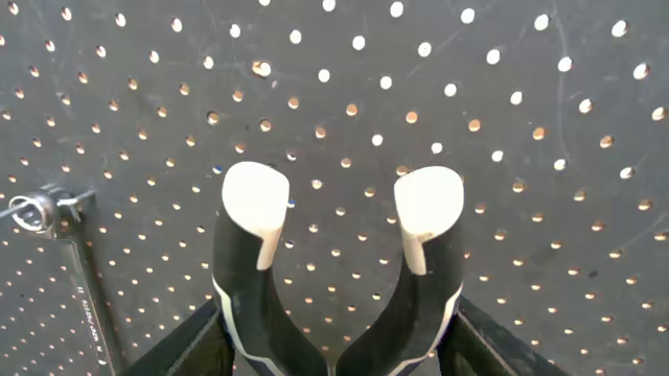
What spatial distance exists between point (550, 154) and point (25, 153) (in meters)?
0.268

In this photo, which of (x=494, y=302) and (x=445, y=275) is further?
(x=494, y=302)

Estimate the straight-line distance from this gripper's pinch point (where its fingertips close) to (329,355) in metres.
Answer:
0.144

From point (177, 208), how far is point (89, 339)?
166 mm

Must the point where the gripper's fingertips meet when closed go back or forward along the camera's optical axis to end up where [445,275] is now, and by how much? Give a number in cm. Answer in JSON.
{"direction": "back", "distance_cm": 2.6}

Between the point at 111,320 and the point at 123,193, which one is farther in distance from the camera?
the point at 111,320

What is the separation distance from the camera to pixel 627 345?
177 mm

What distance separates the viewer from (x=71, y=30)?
0.153 meters

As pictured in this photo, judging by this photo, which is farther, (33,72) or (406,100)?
(33,72)

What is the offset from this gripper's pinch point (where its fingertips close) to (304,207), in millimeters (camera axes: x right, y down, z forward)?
(-12, -26, 77)

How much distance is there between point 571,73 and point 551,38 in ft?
0.053

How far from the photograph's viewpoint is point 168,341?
0.070 metres

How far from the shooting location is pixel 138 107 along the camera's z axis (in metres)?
0.164

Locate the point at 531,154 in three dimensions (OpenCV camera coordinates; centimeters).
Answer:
(8.7, -1.5, 14.3)

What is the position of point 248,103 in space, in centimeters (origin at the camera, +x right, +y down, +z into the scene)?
(-3.6, -3.9, 15.4)

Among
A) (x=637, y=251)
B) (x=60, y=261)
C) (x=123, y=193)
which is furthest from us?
(x=60, y=261)

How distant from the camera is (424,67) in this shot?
13.6cm

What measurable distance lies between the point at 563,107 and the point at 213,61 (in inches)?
5.77

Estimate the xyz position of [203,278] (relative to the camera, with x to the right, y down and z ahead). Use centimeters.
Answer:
(-7.6, 5.5, 20.8)

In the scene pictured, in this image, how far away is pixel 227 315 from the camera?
0.252 feet

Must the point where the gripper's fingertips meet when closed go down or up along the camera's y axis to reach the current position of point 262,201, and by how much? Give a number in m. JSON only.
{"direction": "up", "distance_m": 0.033}

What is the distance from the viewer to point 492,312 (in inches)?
7.22

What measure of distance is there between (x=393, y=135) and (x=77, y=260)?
210 mm

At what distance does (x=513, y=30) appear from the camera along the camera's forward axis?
0.125m

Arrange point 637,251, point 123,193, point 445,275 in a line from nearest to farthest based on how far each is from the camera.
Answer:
point 445,275 → point 637,251 → point 123,193

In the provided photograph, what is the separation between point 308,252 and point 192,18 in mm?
124

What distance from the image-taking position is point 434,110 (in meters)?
0.142
